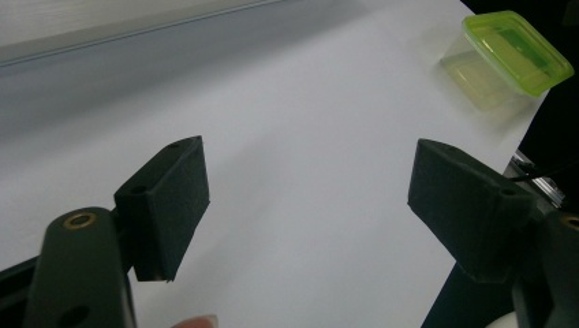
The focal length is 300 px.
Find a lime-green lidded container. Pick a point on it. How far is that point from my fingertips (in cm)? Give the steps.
Where the fingertips would meet: pixel (302, 151), depth ≈ 10.8 cm
Lime-green lidded container: pixel (514, 49), depth ≈ 31.7 cm
Forward = object depth - fingertip depth = 31.7 - 10.8 = 20.9 cm
Right of the fingertips ≈ 23.8 cm
Down from the fingertips ≈ -11.9 cm
Straight-line distance = sqrt(forward^2 + right^2 + down^2) = sqrt(20.9^2 + 23.8^2 + (-11.9)^2) = 33.8 cm
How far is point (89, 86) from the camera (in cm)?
17.9
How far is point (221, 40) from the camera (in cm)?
24.0
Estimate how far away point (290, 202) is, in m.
0.19
